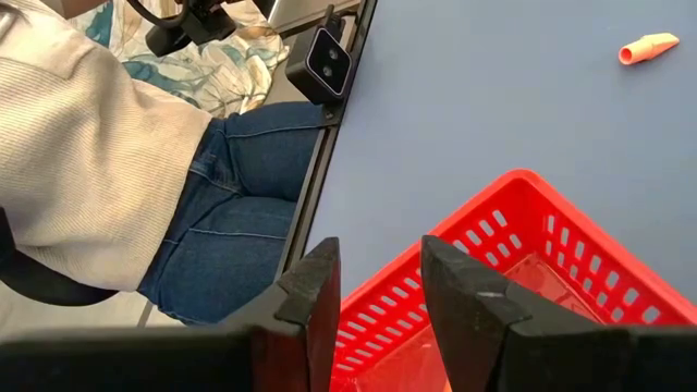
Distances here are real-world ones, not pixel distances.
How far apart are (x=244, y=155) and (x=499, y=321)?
0.544 metres

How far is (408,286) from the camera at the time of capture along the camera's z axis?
167 mm

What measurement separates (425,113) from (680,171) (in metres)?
0.145

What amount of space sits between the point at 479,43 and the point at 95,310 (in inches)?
78.89

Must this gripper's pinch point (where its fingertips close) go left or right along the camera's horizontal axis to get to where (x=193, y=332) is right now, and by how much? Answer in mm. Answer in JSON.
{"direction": "left", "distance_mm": 26}

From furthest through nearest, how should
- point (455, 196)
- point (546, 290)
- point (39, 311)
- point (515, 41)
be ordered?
point (39, 311) > point (515, 41) > point (455, 196) > point (546, 290)

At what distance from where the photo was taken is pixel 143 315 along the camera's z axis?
1506 mm

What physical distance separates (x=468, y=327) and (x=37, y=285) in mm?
700

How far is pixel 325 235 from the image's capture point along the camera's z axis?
265 millimetres

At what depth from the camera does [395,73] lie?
293 millimetres

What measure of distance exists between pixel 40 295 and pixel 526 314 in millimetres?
722

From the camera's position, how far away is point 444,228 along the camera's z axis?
151mm

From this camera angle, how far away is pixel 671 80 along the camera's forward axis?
177 mm

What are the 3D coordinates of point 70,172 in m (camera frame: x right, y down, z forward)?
(-0.359, -0.029, 0.456)

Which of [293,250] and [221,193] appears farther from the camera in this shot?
[221,193]

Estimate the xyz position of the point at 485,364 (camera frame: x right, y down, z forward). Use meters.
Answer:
(0.027, 0.033, 0.068)

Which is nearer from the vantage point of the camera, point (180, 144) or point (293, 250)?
point (293, 250)

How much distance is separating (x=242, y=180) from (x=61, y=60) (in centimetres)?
27.1

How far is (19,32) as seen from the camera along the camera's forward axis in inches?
16.54

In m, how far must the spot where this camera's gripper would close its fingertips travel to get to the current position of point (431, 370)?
0.107

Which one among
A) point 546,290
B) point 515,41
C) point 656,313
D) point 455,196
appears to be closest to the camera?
point 656,313

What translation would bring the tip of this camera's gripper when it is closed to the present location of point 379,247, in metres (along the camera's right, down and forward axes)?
(0.011, 0.016, 0.125)

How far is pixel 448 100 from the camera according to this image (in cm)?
25.1

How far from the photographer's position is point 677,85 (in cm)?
17.4

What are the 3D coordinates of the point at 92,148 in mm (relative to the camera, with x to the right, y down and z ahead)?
(-339, -62, 468)

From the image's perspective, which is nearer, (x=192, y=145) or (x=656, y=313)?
(x=656, y=313)

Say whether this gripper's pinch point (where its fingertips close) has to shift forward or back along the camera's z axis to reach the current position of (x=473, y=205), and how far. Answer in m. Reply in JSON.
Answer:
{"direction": "forward", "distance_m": 0.039}
